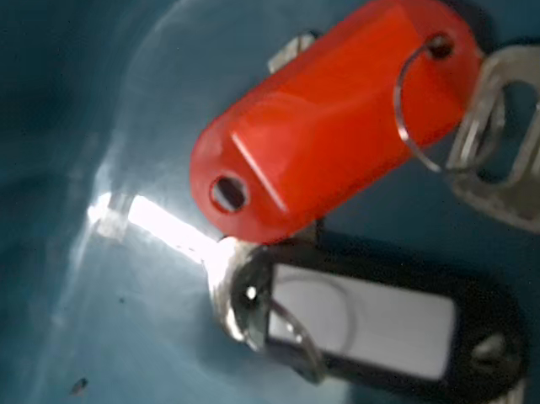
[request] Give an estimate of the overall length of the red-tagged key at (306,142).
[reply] It's 5 centimeters long.
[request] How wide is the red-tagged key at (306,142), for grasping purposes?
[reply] That'd be about 2 centimeters.
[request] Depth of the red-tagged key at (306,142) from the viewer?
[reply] Estimated at 8 centimeters.
